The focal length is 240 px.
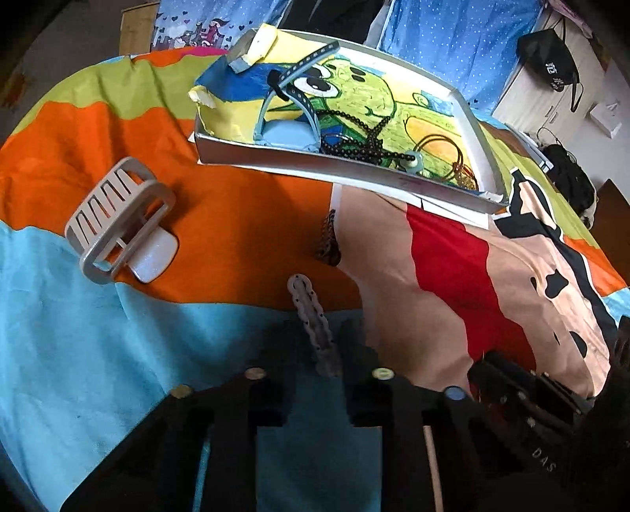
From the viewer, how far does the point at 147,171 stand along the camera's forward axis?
0.310 feet

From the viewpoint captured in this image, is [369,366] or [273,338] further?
[273,338]

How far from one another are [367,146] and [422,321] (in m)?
0.162

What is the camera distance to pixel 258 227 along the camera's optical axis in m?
0.147

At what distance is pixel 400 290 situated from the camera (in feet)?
0.533

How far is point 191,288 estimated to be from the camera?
0.376 ft

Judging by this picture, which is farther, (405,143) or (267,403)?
(405,143)

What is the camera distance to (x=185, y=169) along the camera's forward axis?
154mm

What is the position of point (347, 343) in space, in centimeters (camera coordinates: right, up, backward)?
(1.3, -3.3, -10.0)

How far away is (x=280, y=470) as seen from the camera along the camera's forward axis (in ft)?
0.254

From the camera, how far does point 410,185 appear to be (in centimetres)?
20.9

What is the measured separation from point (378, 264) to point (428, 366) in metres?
0.091

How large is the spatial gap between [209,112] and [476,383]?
0.289 meters

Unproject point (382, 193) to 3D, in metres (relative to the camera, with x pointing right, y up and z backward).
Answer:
(0.063, 0.070, -0.220)

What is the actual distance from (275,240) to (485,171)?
30.8 cm

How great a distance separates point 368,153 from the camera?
0.635ft

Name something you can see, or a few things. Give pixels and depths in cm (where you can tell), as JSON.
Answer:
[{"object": "blue headband", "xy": [288, 118]}, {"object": "brown patterned clip", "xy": [329, 240], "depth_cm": 16.5}, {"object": "pale wavy hair clip", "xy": [311, 315], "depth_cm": 12.1}, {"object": "grey tray", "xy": [335, 173], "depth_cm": 20.0}]

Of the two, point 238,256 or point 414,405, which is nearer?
point 414,405
